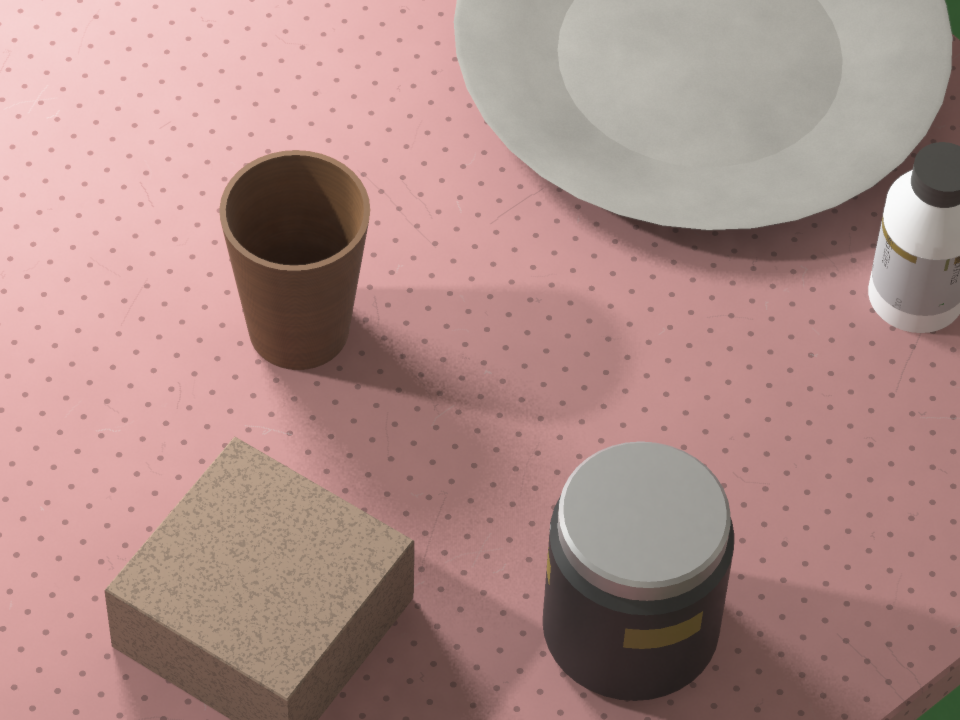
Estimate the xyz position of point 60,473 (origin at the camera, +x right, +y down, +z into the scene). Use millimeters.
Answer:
(-202, 55, 1617)

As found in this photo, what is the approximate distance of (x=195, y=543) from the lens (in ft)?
5.033

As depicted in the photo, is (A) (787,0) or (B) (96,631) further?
(A) (787,0)

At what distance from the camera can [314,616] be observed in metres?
1.514

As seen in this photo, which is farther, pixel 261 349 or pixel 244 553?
pixel 261 349

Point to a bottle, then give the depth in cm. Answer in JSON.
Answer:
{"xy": [920, 245], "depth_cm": 161.8}

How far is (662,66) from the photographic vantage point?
5.788 ft

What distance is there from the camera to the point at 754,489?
1.621 metres

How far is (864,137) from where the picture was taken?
172.9 cm

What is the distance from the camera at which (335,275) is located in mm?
1584

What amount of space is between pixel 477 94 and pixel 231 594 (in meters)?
0.337

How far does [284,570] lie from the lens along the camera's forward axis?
152.7cm

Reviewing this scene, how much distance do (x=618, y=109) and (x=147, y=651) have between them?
40.4cm

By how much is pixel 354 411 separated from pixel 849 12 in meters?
0.363

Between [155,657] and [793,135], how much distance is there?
0.449 metres

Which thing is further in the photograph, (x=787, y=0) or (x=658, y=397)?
(x=787, y=0)

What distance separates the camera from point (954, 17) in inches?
118.37

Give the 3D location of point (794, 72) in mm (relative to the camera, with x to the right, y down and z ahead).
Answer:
(166, -151, 1764)

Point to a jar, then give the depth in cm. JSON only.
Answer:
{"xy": [637, 571], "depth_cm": 147.2}
